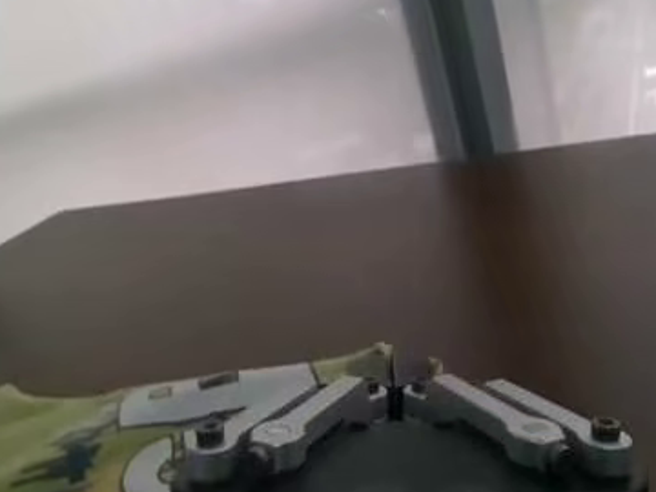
Input: Camera-to-point [221, 66] range? Roughly is fine.
Output: 80 cm.
Input: Estimate the distance from the camera to point [512, 370]. Roughly is fine.
Output: 27 cm.
Input: what's the gap in depth from point [440, 358] to point [184, 17]
Roughly is fine.
Output: 50 cm.
Input: What's the camera's distance to point [241, 389]? Roughly is fine.
Output: 30 cm.
Input: Please give distance of point [512, 370] from point [534, 108]. Roughly is fine.
Output: 50 cm.
Input: Who is nearer to the camera, point [534, 108] or point [394, 252]?
Output: Point [394, 252].
Input: Give me the direct distance from point [221, 66] to point [440, 358]. Roughly is fine.
Output: 62 cm.
Input: How much is the distance from point [241, 389] to point [394, 252]? Roughly is fine.
Output: 16 cm.
